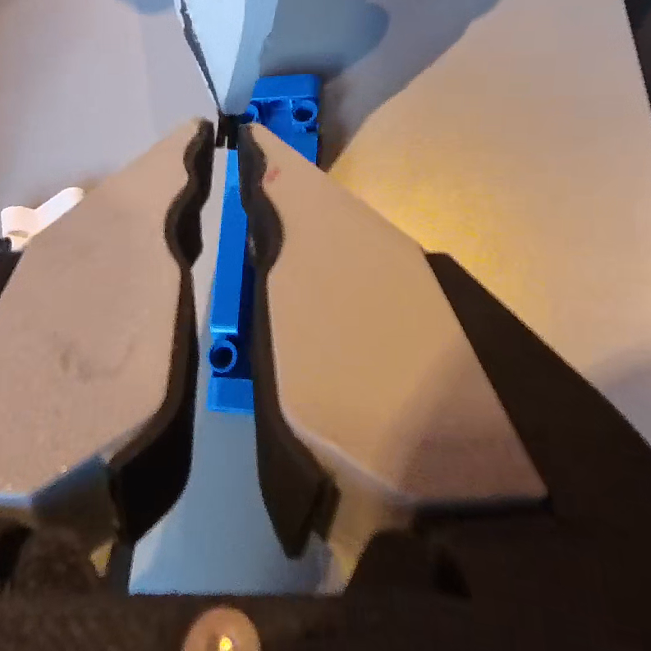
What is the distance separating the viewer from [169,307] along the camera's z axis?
0.281 feet

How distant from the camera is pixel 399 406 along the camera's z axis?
7.9 cm

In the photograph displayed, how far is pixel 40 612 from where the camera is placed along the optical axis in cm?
5.5

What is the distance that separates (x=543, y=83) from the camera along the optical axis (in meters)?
0.169

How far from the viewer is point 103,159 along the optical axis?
0.183 m

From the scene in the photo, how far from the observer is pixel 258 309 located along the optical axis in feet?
0.298

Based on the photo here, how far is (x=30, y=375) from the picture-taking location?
2.96 inches
